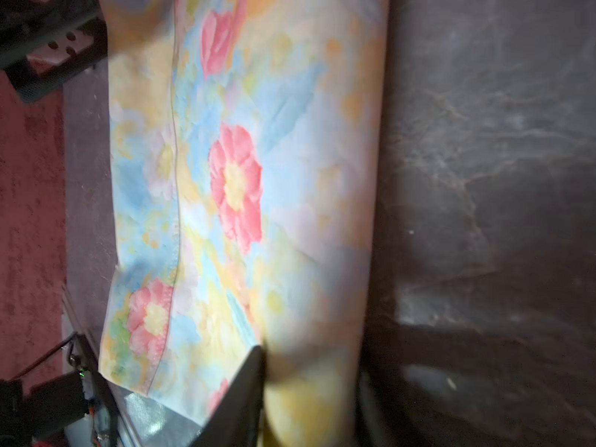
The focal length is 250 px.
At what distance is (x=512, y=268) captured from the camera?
0.221 ft

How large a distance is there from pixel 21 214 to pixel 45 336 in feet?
0.874

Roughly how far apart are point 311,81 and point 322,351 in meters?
0.074

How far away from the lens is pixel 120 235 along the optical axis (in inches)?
8.41

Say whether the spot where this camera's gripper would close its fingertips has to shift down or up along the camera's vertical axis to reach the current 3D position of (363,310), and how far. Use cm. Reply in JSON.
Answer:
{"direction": "up", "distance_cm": 2.2}

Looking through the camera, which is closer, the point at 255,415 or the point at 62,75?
the point at 255,415

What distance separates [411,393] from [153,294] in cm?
17.0

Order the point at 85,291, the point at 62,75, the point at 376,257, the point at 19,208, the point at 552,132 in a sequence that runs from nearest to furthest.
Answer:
the point at 552,132 → the point at 376,257 → the point at 62,75 → the point at 85,291 → the point at 19,208

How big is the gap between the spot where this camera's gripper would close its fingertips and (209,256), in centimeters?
7.1

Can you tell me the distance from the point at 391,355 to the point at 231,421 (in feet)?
0.188

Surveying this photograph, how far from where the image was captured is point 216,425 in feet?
0.203

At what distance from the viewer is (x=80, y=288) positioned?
0.455 metres

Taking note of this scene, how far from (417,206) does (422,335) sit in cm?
4.0

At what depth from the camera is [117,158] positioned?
200mm

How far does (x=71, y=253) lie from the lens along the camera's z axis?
49.0cm

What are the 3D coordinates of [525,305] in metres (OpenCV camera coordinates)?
(0.061, 0.020, 0.066)

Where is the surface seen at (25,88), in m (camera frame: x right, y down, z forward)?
(-0.186, -0.086, 0.174)

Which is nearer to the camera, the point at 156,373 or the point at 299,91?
the point at 299,91

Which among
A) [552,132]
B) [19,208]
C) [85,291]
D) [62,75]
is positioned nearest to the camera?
[552,132]

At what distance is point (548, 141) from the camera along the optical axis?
0.199ft

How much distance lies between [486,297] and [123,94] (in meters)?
0.241

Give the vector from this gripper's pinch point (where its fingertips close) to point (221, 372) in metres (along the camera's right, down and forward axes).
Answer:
(-0.042, 0.025, 0.040)

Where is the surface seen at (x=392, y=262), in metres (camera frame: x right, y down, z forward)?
(0.033, 0.013, 0.089)

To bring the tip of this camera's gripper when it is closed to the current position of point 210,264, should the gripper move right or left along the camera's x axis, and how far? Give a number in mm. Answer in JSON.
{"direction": "left", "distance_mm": 48}

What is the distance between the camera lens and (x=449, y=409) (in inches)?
3.12

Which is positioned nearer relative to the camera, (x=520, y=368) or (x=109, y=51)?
(x=520, y=368)

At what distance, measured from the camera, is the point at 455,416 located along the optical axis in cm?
7.8
